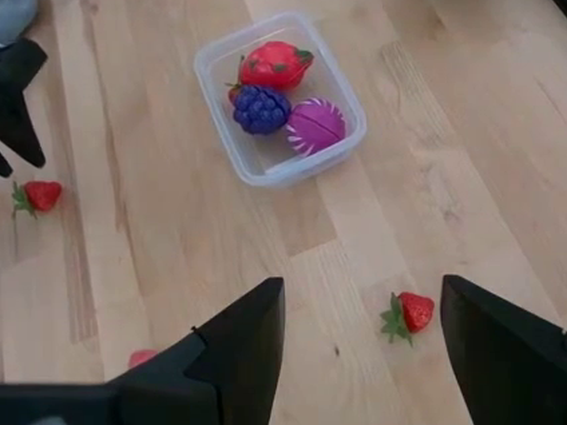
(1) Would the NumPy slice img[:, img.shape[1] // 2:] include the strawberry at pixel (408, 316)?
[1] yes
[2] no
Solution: 1
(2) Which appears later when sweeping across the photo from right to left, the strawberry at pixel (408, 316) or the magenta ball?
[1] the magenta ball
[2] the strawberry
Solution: 1
